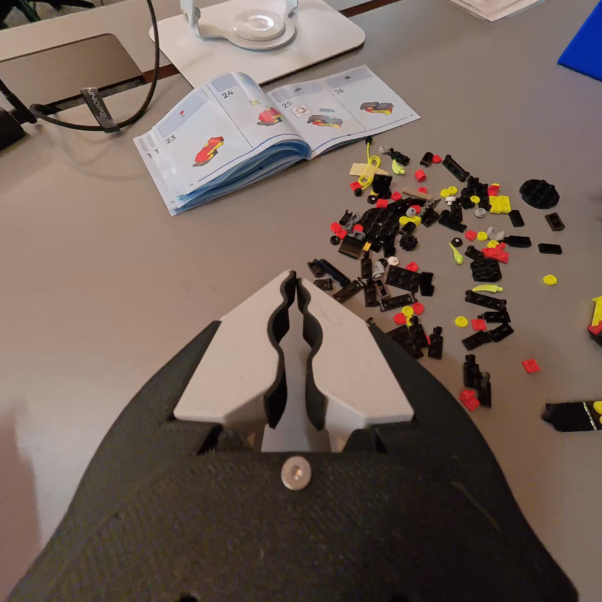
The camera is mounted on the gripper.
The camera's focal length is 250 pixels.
- Depth estimate for the open instruction booklet at (260, 136), please. (Unit: centimeters)
- 20.4 centimetres.
- In terms of distance to the camera, which is greater: pixel (224, 345) or pixel (318, 256)?
- Pixel (318, 256).
- Please tell me whether pixel (83, 27) or pixel (224, 523) is farther from the camera.
- Pixel (83, 27).
- Which is the more faraway one, pixel (325, 145) or pixel (55, 305)?
- Pixel (325, 145).
- For this image, determine the depth of pixel (214, 97). (Unit: centimeters)
- 22.3 centimetres.
